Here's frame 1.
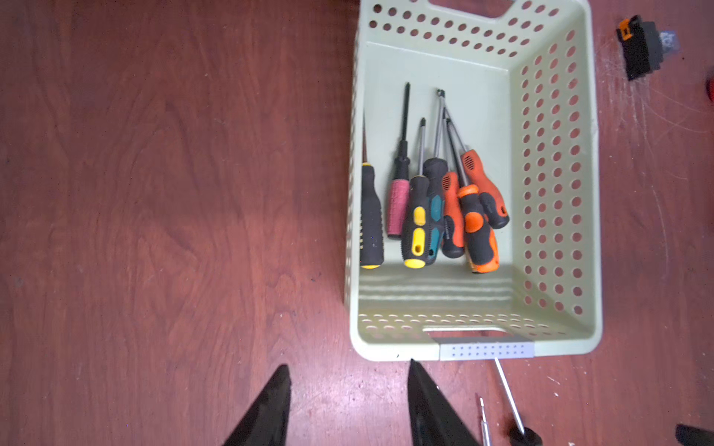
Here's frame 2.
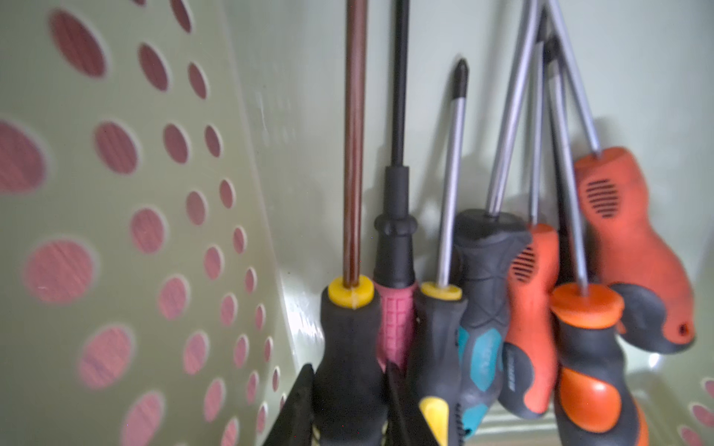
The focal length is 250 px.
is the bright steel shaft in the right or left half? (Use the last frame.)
right
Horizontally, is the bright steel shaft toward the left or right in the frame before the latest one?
right
